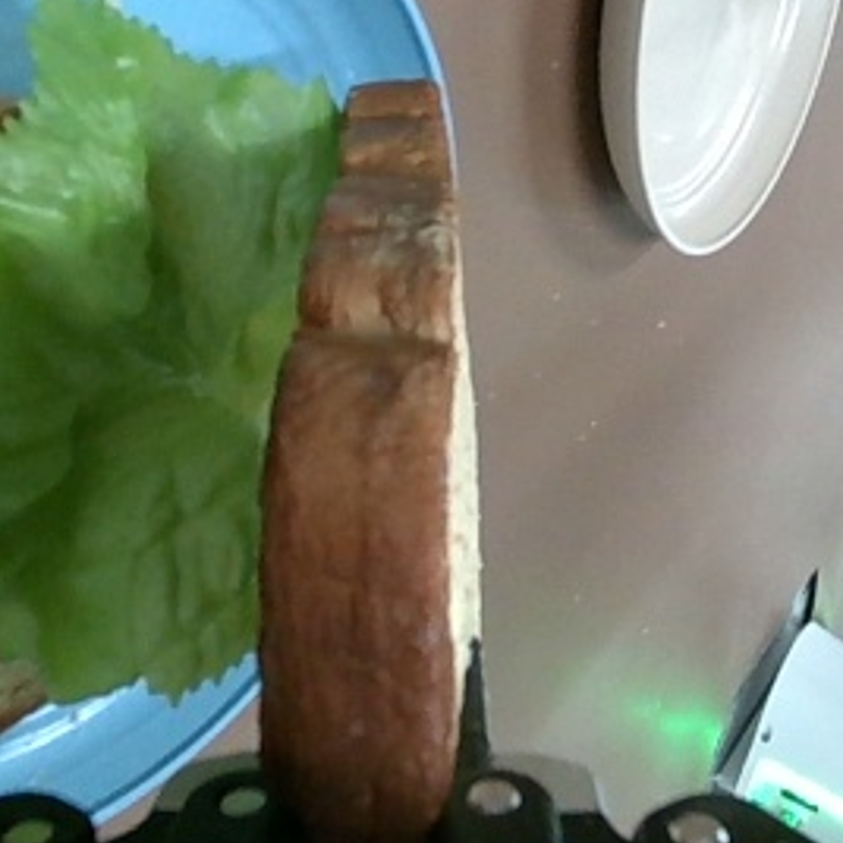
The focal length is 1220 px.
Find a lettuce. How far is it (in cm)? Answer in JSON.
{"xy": [42, 372], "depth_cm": 19.0}
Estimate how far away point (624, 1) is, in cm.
39.7
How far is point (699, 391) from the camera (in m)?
0.61
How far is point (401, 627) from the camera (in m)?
0.10
